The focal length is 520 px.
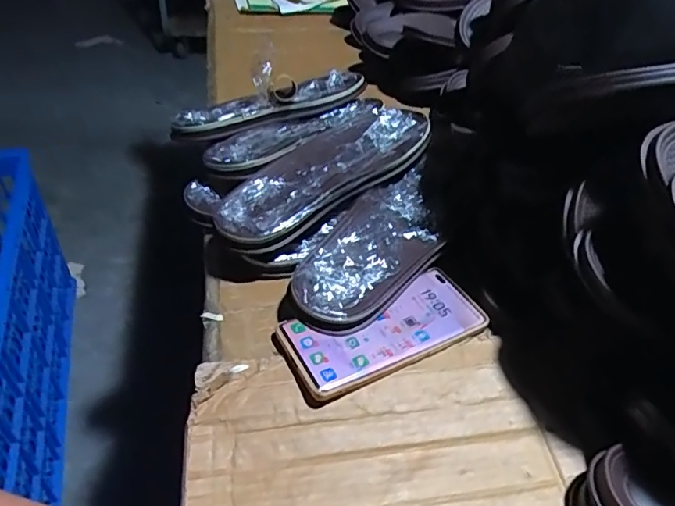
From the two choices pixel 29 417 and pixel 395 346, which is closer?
pixel 395 346

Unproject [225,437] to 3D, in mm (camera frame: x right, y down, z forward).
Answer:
(-78, 129, 366)

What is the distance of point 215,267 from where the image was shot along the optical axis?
1.570 feet

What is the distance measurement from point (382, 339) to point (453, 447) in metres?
0.095

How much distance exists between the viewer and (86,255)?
5.267ft

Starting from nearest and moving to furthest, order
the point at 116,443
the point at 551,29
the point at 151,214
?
the point at 551,29 → the point at 116,443 → the point at 151,214

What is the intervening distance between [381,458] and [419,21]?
69.4 cm

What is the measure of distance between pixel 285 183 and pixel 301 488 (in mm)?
266

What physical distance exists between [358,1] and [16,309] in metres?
0.863

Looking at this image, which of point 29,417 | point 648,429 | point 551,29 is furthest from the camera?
point 29,417

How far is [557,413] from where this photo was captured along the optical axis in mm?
385

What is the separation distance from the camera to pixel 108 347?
1400mm

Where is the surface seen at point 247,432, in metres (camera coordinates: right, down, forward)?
(-0.064, 0.126, 0.368)

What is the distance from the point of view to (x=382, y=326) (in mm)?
424

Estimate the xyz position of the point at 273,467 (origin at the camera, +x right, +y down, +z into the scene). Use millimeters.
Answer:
(-43, 146, 355)

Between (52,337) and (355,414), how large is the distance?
43.49 inches

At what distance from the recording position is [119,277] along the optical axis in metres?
1.501

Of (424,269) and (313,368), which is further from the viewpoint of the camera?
(424,269)

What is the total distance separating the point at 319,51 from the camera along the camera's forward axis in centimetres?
91.7

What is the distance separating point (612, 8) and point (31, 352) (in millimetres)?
1140

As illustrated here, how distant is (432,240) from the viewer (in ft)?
1.579

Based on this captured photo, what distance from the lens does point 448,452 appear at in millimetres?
373
